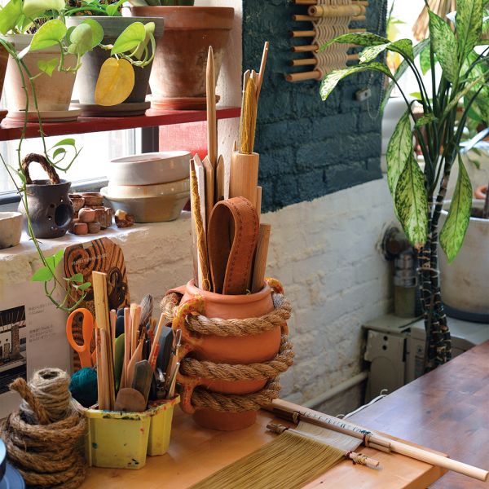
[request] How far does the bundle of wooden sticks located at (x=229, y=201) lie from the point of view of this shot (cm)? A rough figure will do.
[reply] Roughly 155 centimeters.
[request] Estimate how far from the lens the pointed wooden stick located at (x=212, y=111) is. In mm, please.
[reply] Its depth is about 1600 millimeters.
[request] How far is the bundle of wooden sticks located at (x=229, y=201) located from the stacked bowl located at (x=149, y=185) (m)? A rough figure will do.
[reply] They're about 0.45 meters apart.
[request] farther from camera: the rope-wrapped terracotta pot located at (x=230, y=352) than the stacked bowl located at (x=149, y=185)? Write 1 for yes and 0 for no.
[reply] 0
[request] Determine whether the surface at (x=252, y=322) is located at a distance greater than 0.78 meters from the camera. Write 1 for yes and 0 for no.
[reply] 1
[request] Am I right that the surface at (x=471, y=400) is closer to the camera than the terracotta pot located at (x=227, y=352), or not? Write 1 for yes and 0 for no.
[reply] 0
